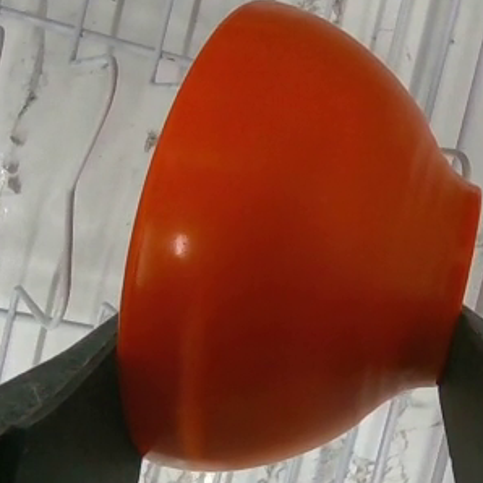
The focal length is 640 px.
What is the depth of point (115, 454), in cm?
11.0
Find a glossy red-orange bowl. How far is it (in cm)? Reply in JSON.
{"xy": [303, 237], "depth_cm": 10.9}
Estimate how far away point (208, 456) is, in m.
0.115
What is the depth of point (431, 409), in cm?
29.4
